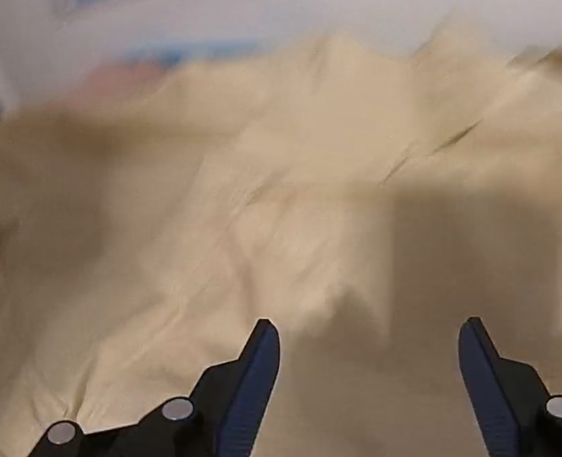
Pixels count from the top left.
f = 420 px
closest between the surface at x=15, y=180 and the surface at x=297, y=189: The surface at x=297, y=189
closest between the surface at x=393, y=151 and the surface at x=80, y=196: The surface at x=393, y=151
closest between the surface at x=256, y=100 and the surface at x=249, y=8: The surface at x=256, y=100
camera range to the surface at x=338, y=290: 21.5 centimetres
